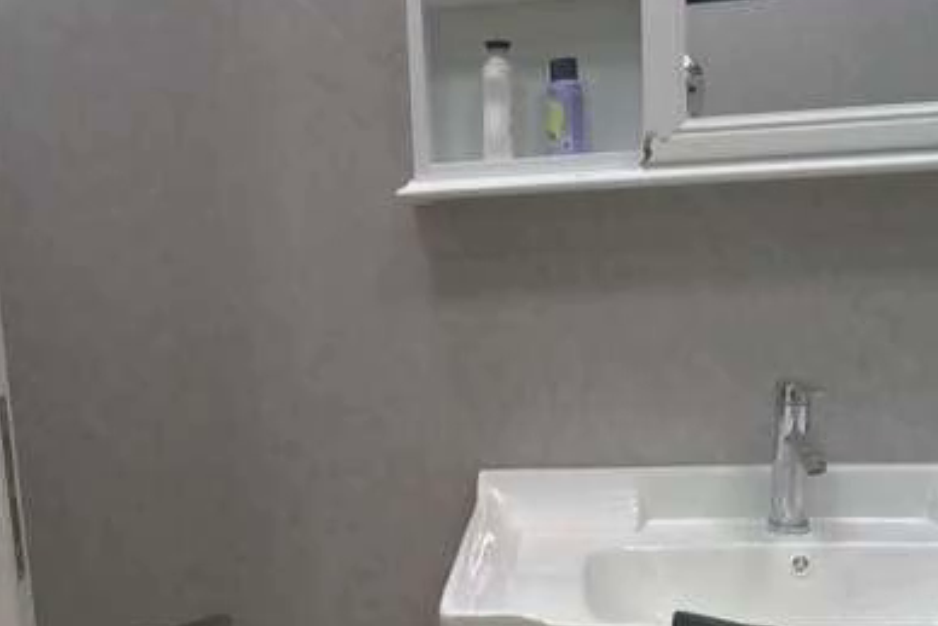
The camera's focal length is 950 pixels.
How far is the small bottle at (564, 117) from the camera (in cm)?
116.2
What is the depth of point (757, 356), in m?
1.21
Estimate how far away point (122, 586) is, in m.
1.41
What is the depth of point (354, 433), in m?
1.31
